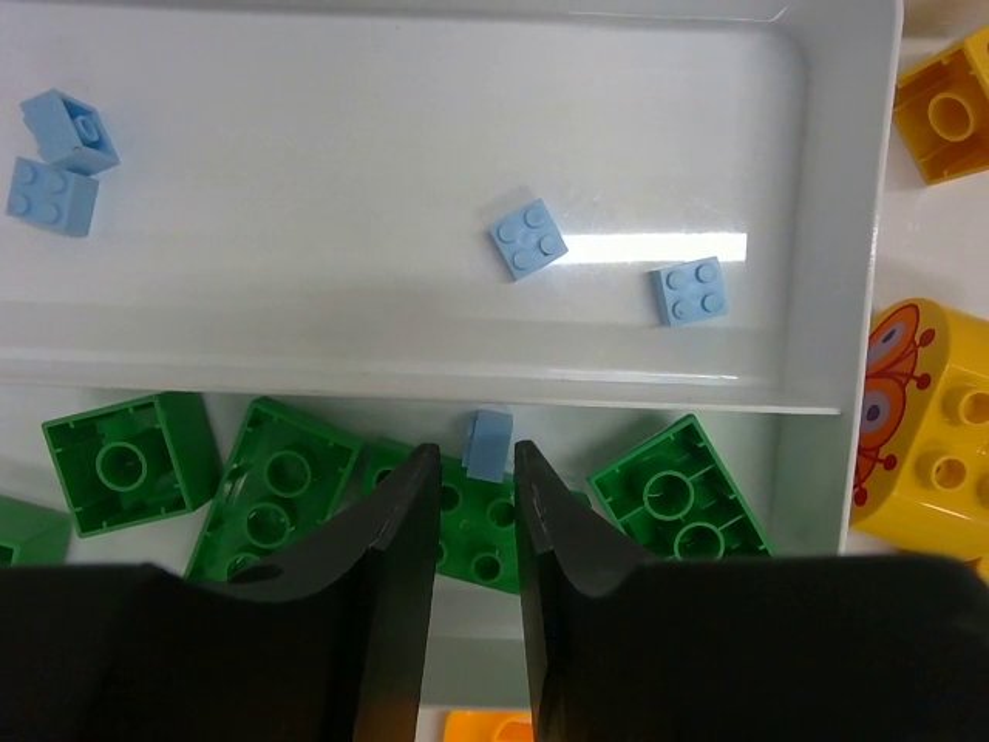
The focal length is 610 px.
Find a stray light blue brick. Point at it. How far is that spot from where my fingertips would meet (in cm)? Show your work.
Where the fingertips would meet: pixel (476, 454), depth ≈ 14.9 cm
Stray light blue brick: pixel (489, 433), depth ≈ 16.3 cm
Forward = object depth - fingertip depth = 16.3 - 14.9 = 1.4 cm
Right of the fingertips ≈ 0.3 cm
Down from the fingertips ≈ -0.4 cm
Distance = √(forward² + right² + down²) = √(1.4² + 0.3² + (-0.4)²) = 1.5 cm
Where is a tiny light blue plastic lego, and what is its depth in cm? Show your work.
Position in the image: (67, 127)
Edges: (39, 147), (100, 119)
Apparent size = √((100 - 39)² + (147 - 119)²) = 67 px
Real size ≈ 1.8 cm
Distance from the camera = focal length · real size / apparent size = 610 · 1.8 / 67 = 16.4 cm
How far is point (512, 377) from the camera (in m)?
0.175
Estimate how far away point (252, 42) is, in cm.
16.4
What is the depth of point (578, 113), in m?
0.167
